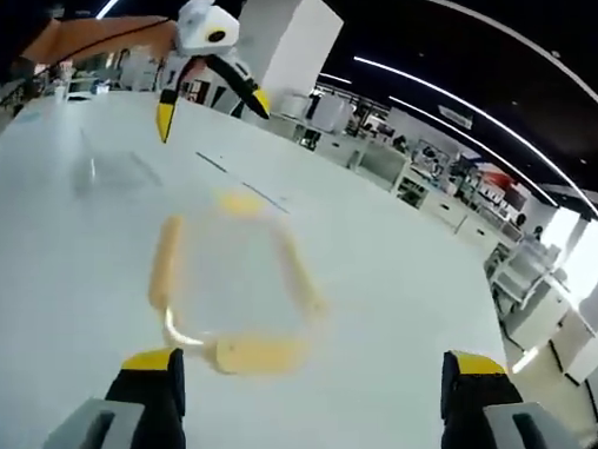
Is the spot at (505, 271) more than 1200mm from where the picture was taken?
yes
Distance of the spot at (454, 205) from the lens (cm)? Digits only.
189.0
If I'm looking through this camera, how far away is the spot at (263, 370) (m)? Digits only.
0.163
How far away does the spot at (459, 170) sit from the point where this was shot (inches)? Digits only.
171.7
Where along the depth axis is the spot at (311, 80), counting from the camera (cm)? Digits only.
333.8
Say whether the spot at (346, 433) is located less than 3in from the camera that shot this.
no
